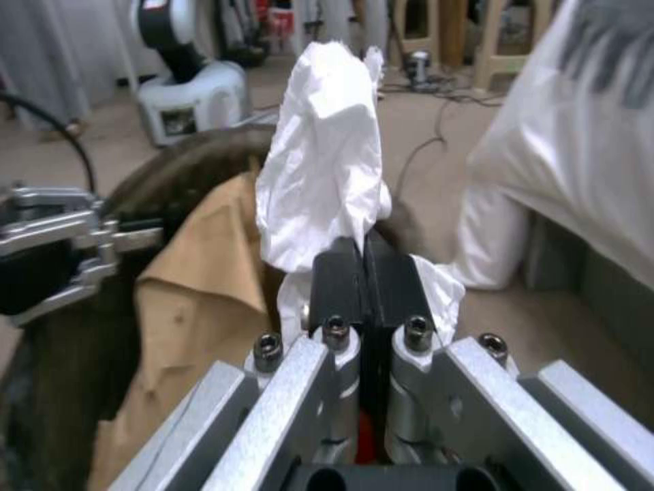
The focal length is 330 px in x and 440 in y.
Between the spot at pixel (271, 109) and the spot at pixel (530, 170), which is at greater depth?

spot at pixel (271, 109)

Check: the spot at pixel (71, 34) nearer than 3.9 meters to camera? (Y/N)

Y

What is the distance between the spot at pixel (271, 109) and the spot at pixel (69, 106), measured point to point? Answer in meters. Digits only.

1.20

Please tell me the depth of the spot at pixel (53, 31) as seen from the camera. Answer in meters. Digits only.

1.83

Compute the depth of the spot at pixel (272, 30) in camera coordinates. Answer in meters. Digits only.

2.82

